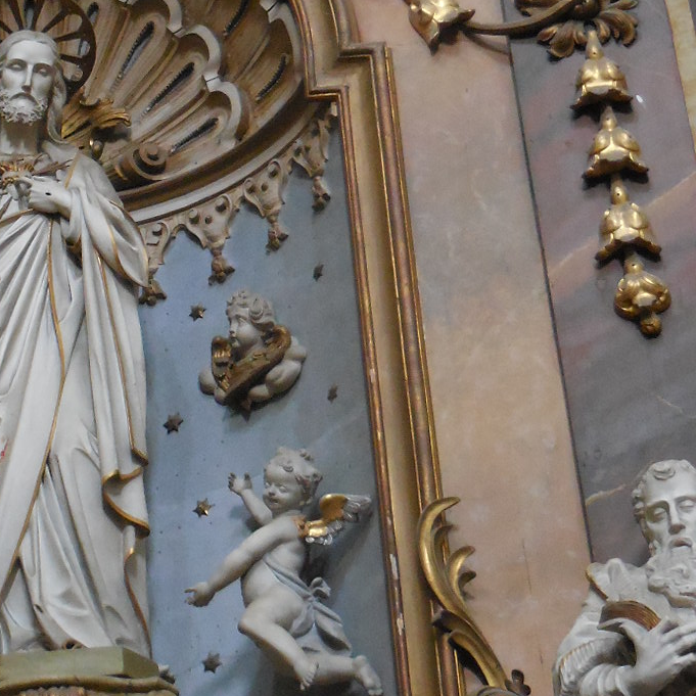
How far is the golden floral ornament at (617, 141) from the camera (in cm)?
724.1
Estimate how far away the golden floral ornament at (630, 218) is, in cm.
651.5
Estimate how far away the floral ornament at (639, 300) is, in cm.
700.3
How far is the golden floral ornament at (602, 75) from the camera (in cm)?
675.5
